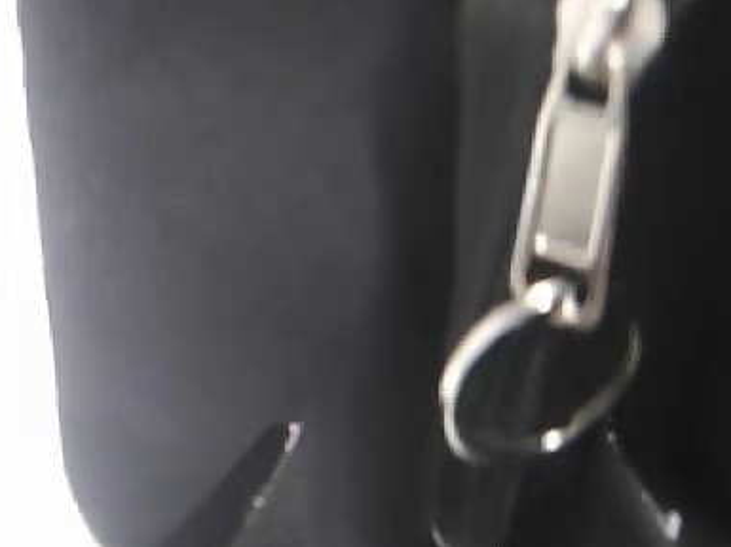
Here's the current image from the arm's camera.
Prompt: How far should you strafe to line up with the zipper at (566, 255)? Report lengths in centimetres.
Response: 1.1 cm right

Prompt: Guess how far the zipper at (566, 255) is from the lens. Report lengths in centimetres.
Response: 8.9 cm

